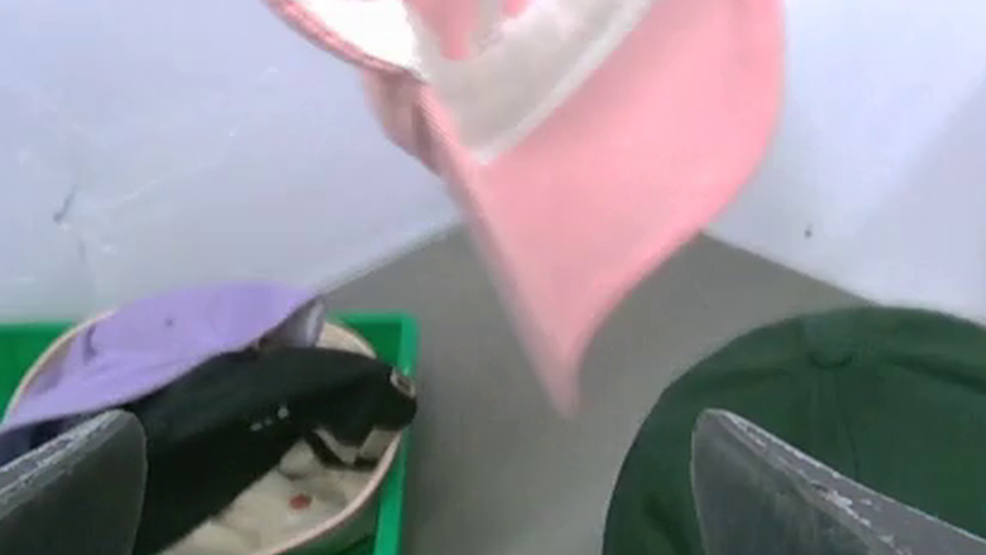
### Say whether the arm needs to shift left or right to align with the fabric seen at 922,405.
right

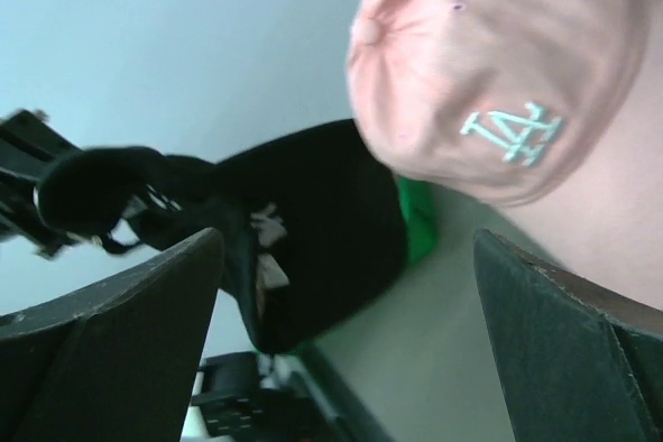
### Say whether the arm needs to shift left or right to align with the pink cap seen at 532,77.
right

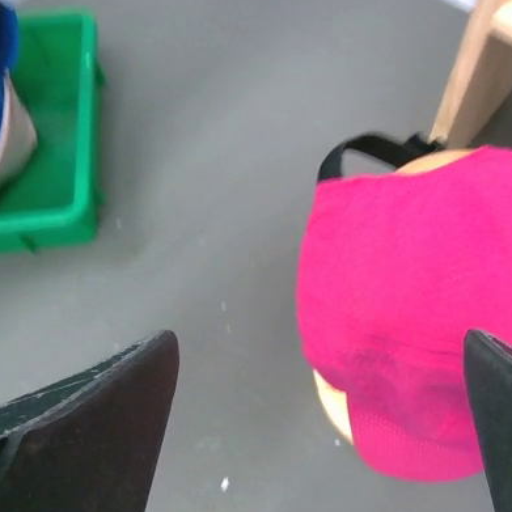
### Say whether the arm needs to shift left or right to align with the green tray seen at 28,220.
left

